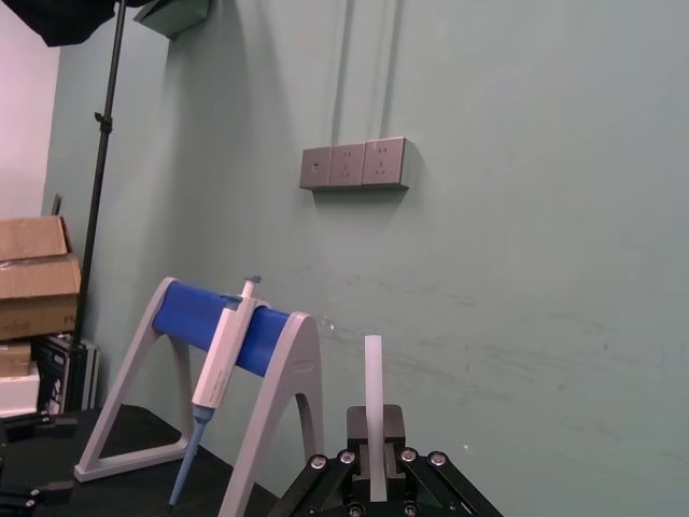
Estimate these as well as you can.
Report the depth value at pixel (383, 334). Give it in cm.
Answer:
80.2 centimeters
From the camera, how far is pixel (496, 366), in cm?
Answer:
66.4 centimeters
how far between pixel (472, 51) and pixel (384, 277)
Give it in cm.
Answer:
43.1 centimeters
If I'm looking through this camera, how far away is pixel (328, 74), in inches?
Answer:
37.5 inches
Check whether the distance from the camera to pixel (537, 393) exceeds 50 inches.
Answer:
nope
